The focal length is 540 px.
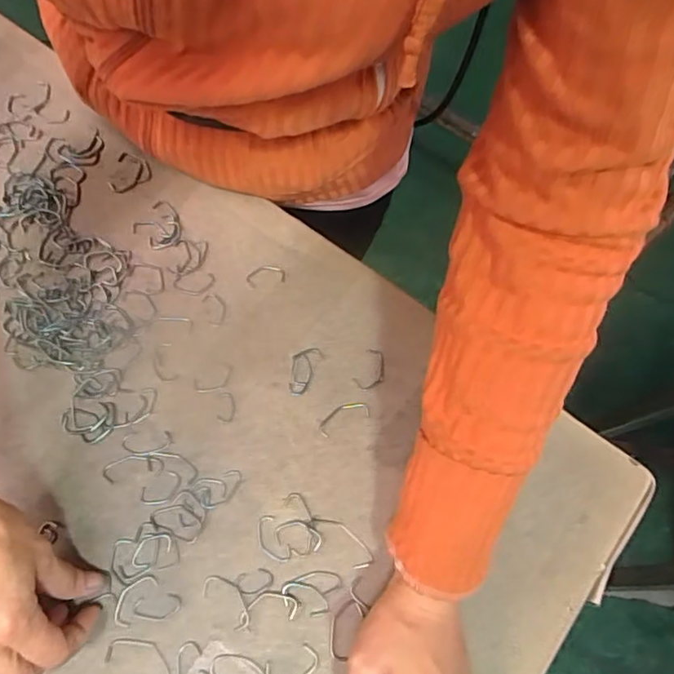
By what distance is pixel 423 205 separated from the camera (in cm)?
139.7

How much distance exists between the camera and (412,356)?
1.366ft

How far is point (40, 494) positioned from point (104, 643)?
0.110 meters

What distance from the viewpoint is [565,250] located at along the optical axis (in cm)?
25.9

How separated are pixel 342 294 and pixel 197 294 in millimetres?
116

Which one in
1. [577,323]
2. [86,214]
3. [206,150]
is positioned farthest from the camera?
[86,214]

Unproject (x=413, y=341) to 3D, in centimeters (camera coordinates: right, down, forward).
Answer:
(5.8, 0.5, 42.0)

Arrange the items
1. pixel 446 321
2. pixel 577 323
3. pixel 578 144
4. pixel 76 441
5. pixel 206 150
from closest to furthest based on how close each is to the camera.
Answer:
pixel 578 144, pixel 577 323, pixel 446 321, pixel 76 441, pixel 206 150

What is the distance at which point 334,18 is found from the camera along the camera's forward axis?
220 millimetres

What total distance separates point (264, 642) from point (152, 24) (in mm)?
343

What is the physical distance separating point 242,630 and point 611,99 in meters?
0.339

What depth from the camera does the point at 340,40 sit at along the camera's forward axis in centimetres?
22.8

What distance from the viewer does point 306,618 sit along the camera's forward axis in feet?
1.101

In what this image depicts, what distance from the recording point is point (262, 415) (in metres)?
0.392

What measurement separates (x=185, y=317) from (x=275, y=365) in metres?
0.083

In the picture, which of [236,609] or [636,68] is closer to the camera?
[636,68]

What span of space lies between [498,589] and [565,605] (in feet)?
0.139

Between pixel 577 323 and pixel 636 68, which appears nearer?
pixel 636 68

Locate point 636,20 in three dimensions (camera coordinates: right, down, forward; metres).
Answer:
(0.096, -0.102, 0.188)

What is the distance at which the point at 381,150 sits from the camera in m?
0.450

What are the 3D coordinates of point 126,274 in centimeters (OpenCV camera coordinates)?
(-17.3, -4.9, 43.0)

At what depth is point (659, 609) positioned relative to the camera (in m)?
1.173
